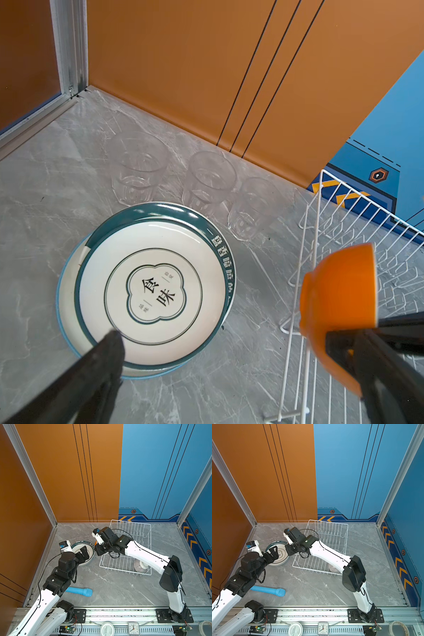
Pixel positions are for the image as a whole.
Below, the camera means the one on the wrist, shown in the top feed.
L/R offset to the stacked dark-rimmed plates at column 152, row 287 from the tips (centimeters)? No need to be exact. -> Measured left/right from the fingertips, the stacked dark-rimmed plates at column 152, row 287 sits 11 centimeters to the left.
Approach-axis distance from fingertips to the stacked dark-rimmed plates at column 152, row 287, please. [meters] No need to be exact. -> In the gripper's forward direction, the gap from the tips to the stacked dark-rimmed plates at column 152, row 287 measures 0.17 meters.
